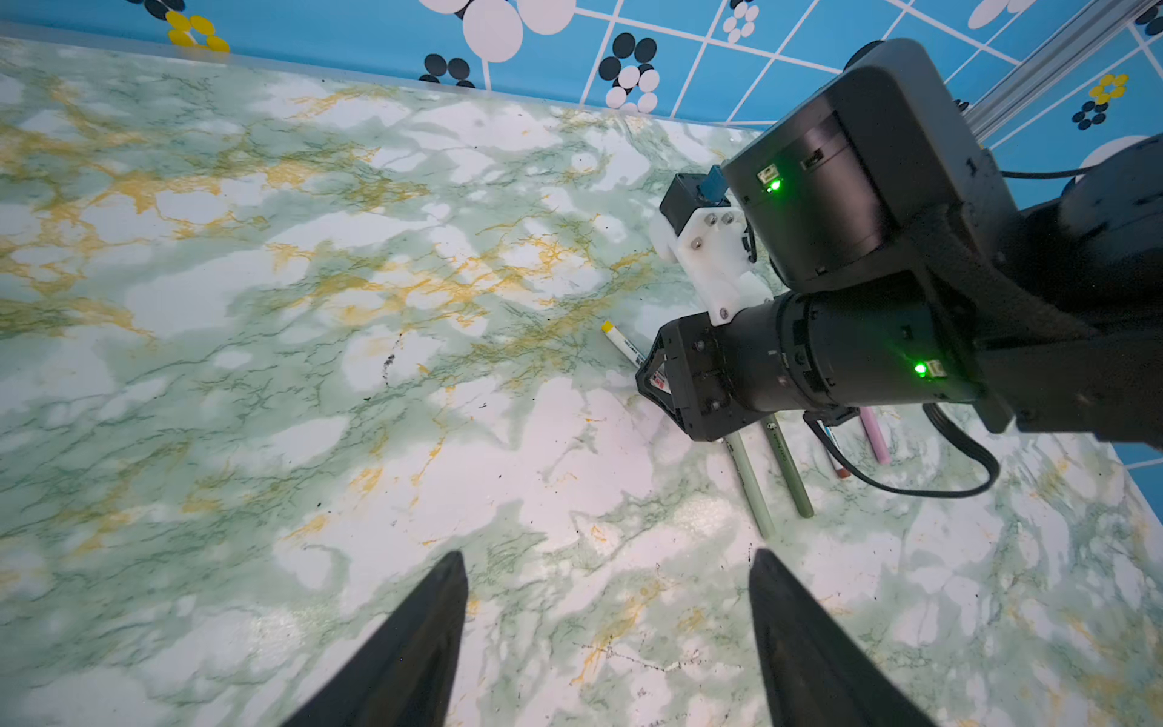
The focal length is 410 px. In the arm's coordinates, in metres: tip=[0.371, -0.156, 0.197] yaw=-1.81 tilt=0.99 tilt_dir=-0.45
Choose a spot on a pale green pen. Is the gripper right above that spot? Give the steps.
Pale green pen: pixel (752, 488)
Spot straight below the gripper: (508, 572)
Error right in the picture ~ 0.176 m
Error up in the picture ~ 0.051 m
Picture right, in the arm's axes = (cos(yaw), sin(yaw)) = (cos(-1.81), sin(-1.81)) = (-0.237, -0.972)
Picture up, in the arm's axes = (-sin(yaw), cos(yaw)) = (0.972, -0.237)
Move = error right * picture right + error up * picture up = 0.176 * (-0.237, -0.972) + 0.051 * (0.972, -0.237) = (0.008, -0.183) m
New position = tip + move = (0.371, -0.156) + (0.008, -0.183) = (0.379, -0.339) m
Length of the move = sqrt(0.008**2 + (-0.183)**2) = 0.183 m
Lined up (within 0.02 m)? 0.183 >= 0.02, so no
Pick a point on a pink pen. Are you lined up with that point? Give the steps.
Pink pen: pixel (874, 434)
Spot straight below the gripper: (508, 572)
Error right in the picture ~ 0.318 m
Error up in the picture ~ 0.102 m
Picture right, in the arm's axes = (cos(yaw), sin(yaw)) = (cos(-1.81), sin(-1.81)) = (-0.237, -0.972)
Picture up, in the arm's axes = (-sin(yaw), cos(yaw)) = (0.972, -0.237)
Move = error right * picture right + error up * picture up = 0.318 * (-0.237, -0.972) + 0.102 * (0.972, -0.237) = (0.024, -0.333) m
New position = tip + move = (0.371, -0.156) + (0.024, -0.333) = (0.395, -0.489) m
Length of the move = sqrt(0.024**2 + (-0.333)**2) = 0.334 m
Lined up (within 0.02 m)? 0.334 >= 0.02, so no
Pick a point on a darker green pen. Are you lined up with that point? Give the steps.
Darker green pen: pixel (789, 471)
Spot straight below the gripper: (508, 572)
Error right in the picture ~ 0.214 m
Error up in the picture ~ 0.064 m
Picture right, in the arm's axes = (cos(yaw), sin(yaw)) = (cos(-1.81), sin(-1.81)) = (-0.237, -0.972)
Picture up, in the arm's axes = (-sin(yaw), cos(yaw)) = (0.972, -0.237)
Move = error right * picture right + error up * picture up = 0.214 * (-0.237, -0.972) + 0.064 * (0.972, -0.237) = (0.011, -0.223) m
New position = tip + move = (0.371, -0.156) + (0.011, -0.223) = (0.382, -0.379) m
Length of the move = sqrt(0.011**2 + (-0.223)**2) = 0.223 m
Lined up (within 0.02 m)? 0.223 >= 0.02, so no
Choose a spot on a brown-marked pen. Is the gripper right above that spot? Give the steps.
Brown-marked pen: pixel (842, 471)
Spot straight below the gripper: (508, 572)
Error right in the picture ~ 0.271 m
Error up in the picture ~ 0.069 m
Picture right, in the arm's axes = (cos(yaw), sin(yaw)) = (cos(-1.81), sin(-1.81)) = (-0.237, -0.972)
Picture up, in the arm's axes = (-sin(yaw), cos(yaw)) = (0.972, -0.237)
Move = error right * picture right + error up * picture up = 0.271 * (-0.237, -0.972) + 0.069 * (0.972, -0.237) = (0.003, -0.280) m
New position = tip + move = (0.371, -0.156) + (0.003, -0.280) = (0.374, -0.436) m
Length of the move = sqrt(0.003**2 + (-0.280)**2) = 0.280 m
Lined up (within 0.02 m)? 0.280 >= 0.02, so no
